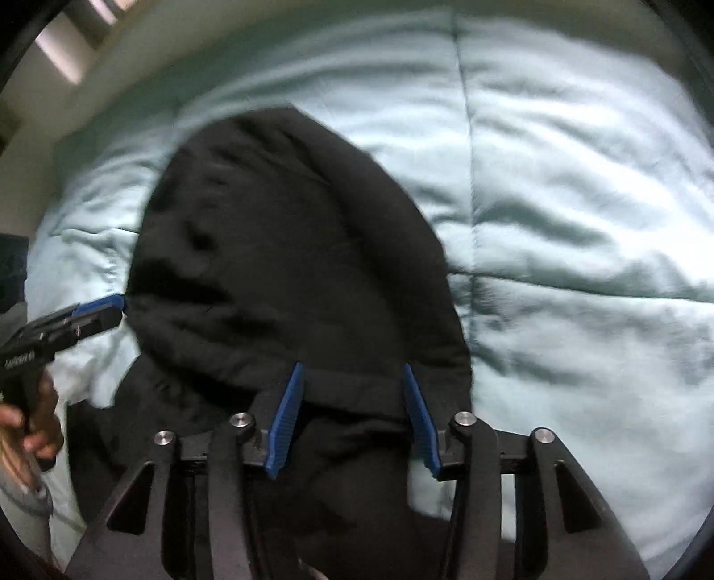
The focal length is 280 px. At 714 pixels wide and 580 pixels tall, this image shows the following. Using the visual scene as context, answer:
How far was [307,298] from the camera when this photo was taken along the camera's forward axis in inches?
5.10

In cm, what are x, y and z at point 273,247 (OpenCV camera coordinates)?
(-4.2, -2.5, 13.6)

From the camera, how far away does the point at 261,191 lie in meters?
0.143

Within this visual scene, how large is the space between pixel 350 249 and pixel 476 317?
0.068m

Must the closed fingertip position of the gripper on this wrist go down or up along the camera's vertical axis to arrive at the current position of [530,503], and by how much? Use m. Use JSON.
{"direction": "down", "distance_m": 0.018}

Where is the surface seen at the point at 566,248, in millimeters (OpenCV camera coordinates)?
(106, -25, 108)

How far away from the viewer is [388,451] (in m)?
0.114

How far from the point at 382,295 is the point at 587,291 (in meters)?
0.105

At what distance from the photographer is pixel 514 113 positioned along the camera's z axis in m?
0.128

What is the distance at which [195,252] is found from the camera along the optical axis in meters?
0.143

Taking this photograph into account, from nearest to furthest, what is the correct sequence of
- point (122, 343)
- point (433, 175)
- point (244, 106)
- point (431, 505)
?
point (431, 505) → point (433, 175) → point (122, 343) → point (244, 106)

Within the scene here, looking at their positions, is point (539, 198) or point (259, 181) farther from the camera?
point (259, 181)

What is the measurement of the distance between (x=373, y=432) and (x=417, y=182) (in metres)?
0.128

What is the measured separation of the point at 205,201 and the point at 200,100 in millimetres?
202

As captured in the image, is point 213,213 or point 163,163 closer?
point 213,213

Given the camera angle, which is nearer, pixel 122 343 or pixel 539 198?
pixel 539 198

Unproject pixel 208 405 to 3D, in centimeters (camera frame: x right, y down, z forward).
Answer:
(-8.5, 6.2, 13.2)

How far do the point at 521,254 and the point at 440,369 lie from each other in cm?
6.8

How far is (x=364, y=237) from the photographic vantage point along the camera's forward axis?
0.130 m

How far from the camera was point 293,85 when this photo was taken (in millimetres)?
182

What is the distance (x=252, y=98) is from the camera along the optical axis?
19.5cm

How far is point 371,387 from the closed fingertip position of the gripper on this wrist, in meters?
0.016

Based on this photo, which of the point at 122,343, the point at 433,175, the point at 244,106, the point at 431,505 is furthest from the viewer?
the point at 244,106

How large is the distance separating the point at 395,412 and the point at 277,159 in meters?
0.149

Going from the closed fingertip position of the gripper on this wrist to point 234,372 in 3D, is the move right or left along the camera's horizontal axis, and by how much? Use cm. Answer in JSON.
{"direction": "left", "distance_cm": 6.2}

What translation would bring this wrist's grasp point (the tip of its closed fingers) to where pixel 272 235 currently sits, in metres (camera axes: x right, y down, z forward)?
(-0.045, -0.069, 0.008)

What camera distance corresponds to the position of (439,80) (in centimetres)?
14.7
